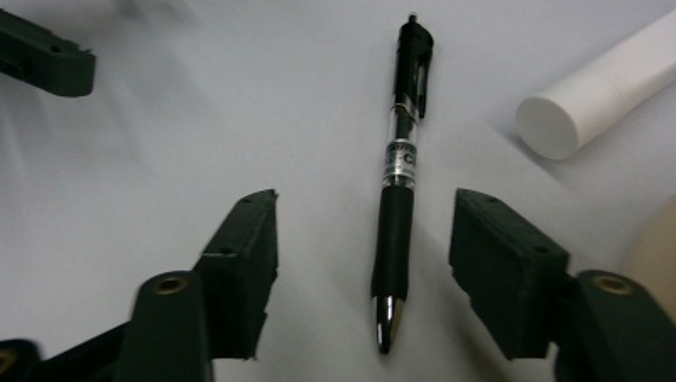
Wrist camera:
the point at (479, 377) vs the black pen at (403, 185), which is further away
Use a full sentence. Comparing the black pen at (403, 185) and the point at (479, 377), the more distant object is the black pen at (403, 185).
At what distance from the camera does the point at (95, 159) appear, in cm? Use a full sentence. The point at (95, 159) lies at roughly 16.8 cm from the camera.
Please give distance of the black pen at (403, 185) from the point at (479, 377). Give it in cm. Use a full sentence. Measured in 3D, the distance from the black pen at (403, 185) to the point at (479, 377) is 6.3 cm.
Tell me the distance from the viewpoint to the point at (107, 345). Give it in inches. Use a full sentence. Seen from the camera, the point at (107, 345) lies at a depth of 2.4 in.
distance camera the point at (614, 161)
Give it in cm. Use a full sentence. Along the camera's viewing axis, the point at (614, 161) is 13.4 cm out.
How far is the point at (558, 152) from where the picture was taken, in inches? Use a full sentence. The distance between the lens and the point at (558, 152) is 5.1 in.
